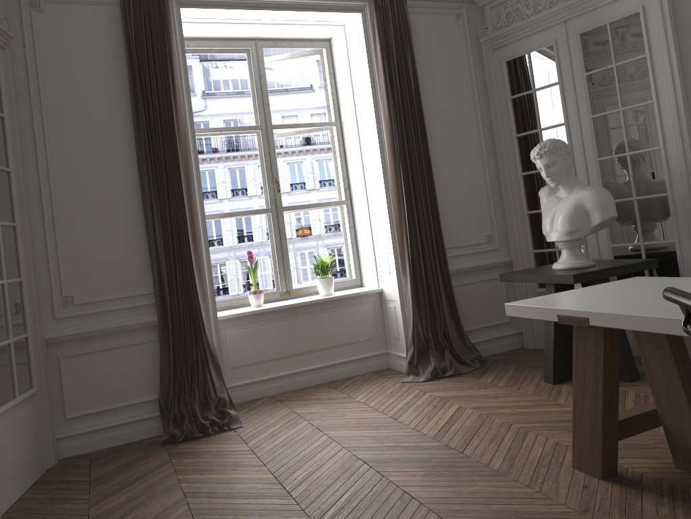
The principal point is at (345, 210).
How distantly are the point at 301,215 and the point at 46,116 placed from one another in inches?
179

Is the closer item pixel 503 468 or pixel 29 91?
pixel 503 468

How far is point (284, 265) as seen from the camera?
5221 millimetres

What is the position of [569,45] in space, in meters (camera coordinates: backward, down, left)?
(-4.70, -1.30, -1.77)

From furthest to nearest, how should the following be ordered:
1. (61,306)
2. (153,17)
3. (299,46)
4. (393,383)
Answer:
(299,46), (393,383), (153,17), (61,306)

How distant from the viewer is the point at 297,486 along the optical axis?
9.55 ft

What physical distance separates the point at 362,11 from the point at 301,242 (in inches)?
156

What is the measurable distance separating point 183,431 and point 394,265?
203 cm

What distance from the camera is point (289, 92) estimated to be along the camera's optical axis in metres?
8.36

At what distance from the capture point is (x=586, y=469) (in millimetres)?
2627

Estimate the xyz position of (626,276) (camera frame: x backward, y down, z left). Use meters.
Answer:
(-4.48, 0.49, -2.11)

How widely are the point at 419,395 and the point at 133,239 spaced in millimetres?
2273

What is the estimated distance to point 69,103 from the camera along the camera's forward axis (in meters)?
4.06

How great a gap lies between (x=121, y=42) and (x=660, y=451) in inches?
161

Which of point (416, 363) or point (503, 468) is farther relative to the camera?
point (416, 363)

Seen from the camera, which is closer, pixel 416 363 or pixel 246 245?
pixel 416 363

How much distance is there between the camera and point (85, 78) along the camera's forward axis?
13.5 feet

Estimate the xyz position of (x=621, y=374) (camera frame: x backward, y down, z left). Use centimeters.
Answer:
(-391, 107, -181)

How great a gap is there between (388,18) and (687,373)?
3.50 metres

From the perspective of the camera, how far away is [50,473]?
141 inches

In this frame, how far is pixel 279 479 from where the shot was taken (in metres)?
3.02

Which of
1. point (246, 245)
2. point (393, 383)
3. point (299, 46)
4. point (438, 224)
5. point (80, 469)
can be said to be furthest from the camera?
point (246, 245)

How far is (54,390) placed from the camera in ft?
12.7
